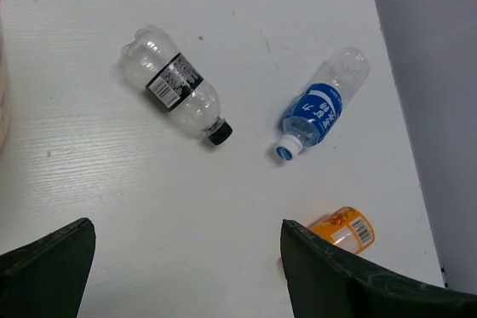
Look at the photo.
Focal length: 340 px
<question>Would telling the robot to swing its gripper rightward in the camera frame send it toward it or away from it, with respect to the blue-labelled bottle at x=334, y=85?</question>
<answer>toward it</answer>
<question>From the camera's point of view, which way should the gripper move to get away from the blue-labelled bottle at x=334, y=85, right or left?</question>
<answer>left</answer>
